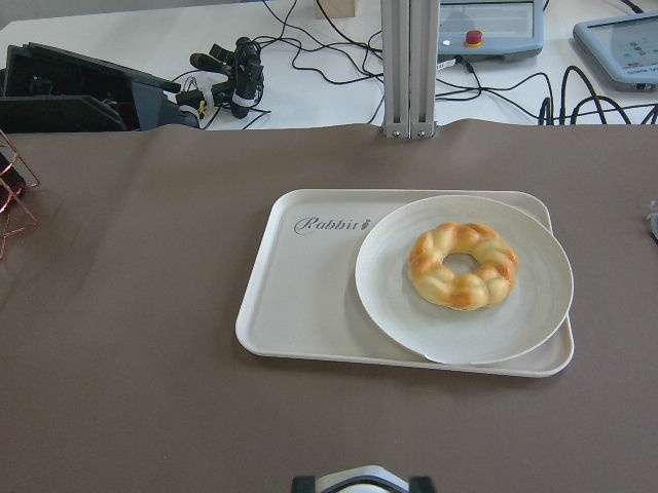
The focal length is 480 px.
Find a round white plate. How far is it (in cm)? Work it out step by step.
Pixel: (491, 334)
Opposite edges: (356, 279), (572, 279)
Size in pixels = 572 - 356 = 216 px
True size ≈ 19.7 cm
Distance = focal length * true size / size in pixels = 480 * 19.7 / 216 = 43.8 cm
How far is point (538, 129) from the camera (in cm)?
60.8
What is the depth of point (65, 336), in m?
0.49
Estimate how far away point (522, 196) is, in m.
0.52
